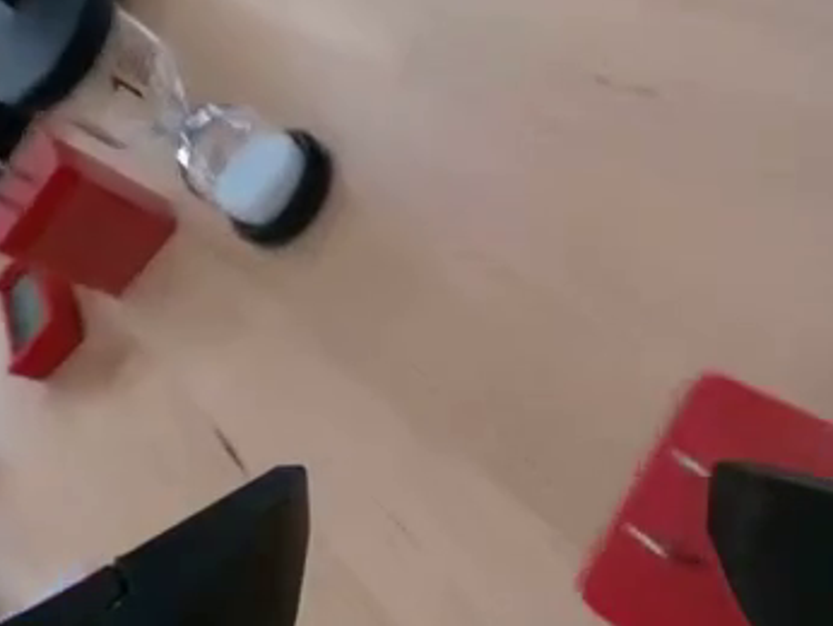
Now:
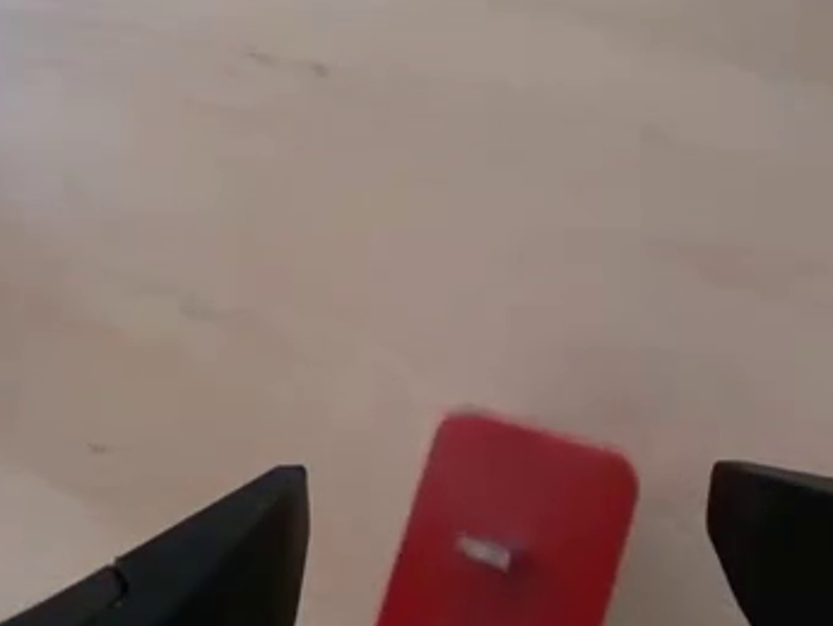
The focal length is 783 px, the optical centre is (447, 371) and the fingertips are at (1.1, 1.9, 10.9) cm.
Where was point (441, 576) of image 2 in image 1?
[670, 487]
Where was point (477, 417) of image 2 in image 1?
[722, 379]
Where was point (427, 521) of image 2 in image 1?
[665, 444]
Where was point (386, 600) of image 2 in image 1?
[625, 506]
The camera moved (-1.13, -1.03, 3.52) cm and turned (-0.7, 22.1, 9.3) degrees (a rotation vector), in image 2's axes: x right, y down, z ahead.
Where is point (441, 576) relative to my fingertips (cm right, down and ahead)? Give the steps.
Same point in image 1: (670, 487)
Lens distortion: small
With the camera's turn undone = (670, 487) rotated by (0.7, -22.1, -9.3) degrees = (377, 461)
Parallax in y = 461 - 576 = -115 px
Pixels from centre = 461 - 371 = 90 px
Depth = (focal length * move down - pixels from centre * move ahead) / parallax = (783 * (-1.03) - 90 * 3.52) / (-115) = (-806.49 - 316.8) / (-115) = -1123.29 / (-115) = 9.8 cm
Right of the camera = (x - centre x) * depth / focal length = (441 - 447) * 9.8 / 783 = -0.1 cm
Down from the camera = (y - centre y) * depth / focal length = (576 - 371) * 9.8 / 783 = 2.6 cm
Offset = (right, down, depth) - fingertips = (-0.1, 2.6, 9.8) - (1.1, 1.9, 10.9) = (-1.2, 0.7, -1.1) cm
Would the fingertips close on that exact spot? yes
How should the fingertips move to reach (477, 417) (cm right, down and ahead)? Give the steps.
Same point in image 1: (722, 379)
Lens distortion: small
With the camera's turn undone = (722, 379) rotated by (0.7, -22.1, -9.3) degrees = (408, 351)
Parallax in x = 408 - 477 = -69 px
Pixels from centre = 408 - 447 = -39 px
Depth = (focal length * move right - pixels from centre * move ahead) / parallax = (783 * (-1.13) - (-39) * 3.52) / (-69) = (-884.79 - (-137.28)) / (-69) = -747.51 / (-69) = 10.8 cm
Right of the camera = (x - centre x) * depth / focal length = (477 - 447) * 10.8 / 783 = 0.4 cm
Down from the camera = (y - centre y) * depth / focal length = (417 - 371) * 10.8 / 783 = 0.6 cm
Offset = (right, down, depth) - fingertips = (0.4, 0.6, 10.8) - (1.1, 1.9, 10.9) = (-0.7, -1.3, -0.1) cm
Would the fingertips close on that exact spot? maybe
